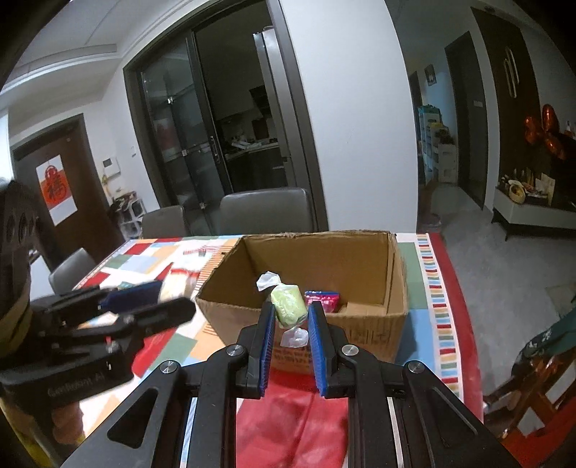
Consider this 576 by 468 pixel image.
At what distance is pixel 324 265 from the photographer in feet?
1.126

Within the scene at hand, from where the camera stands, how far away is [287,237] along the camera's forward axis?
33.4 centimetres

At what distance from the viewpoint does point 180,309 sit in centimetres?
12.6

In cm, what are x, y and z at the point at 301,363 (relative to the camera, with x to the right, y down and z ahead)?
(1.3, 15.0, 26.0)

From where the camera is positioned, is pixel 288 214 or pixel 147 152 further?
pixel 147 152

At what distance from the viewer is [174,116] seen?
1.438 m

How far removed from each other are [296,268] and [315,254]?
0.146ft

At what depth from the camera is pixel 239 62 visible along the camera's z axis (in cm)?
263.7

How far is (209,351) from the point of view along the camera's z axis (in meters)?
0.352

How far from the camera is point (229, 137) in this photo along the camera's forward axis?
3.678 meters

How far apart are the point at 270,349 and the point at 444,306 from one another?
37.0cm

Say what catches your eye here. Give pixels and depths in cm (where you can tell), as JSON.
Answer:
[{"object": "pink packet", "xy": [324, 299]}, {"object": "green twist-wrapped candy", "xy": [288, 306], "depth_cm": 12.2}]

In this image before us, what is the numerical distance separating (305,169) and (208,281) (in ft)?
4.206

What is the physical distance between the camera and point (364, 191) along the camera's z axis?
4.202 feet

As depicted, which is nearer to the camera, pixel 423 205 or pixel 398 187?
pixel 398 187

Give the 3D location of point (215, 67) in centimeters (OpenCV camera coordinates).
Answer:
(-132.1, -314.0, 275.1)

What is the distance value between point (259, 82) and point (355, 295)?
12.293ft

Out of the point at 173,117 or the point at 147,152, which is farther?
the point at 147,152
